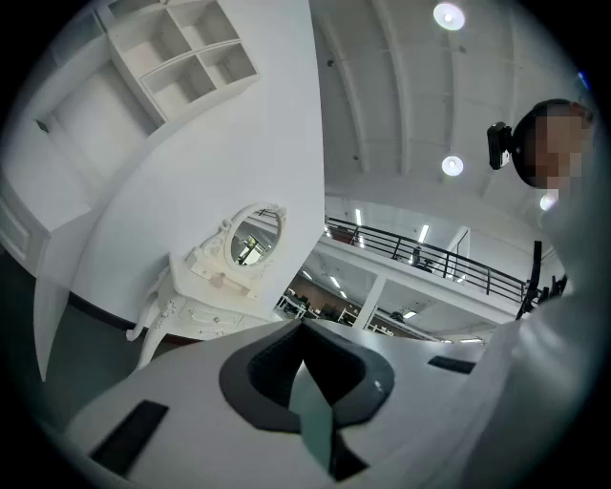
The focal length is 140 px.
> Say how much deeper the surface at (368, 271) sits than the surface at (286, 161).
The gap is 2.25m.
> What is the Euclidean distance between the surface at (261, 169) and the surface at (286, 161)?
approx 0.30m
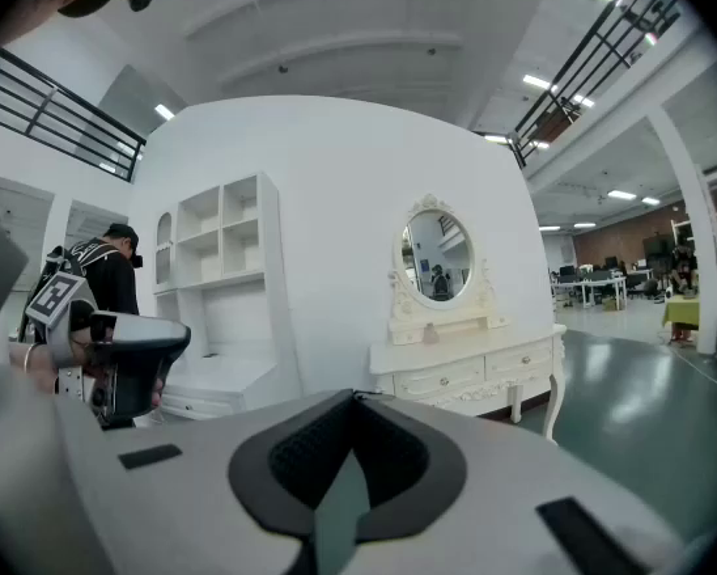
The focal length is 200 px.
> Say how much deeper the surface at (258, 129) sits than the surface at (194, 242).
The gap is 0.23m.
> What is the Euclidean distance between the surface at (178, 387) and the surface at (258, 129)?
approx 1.96m
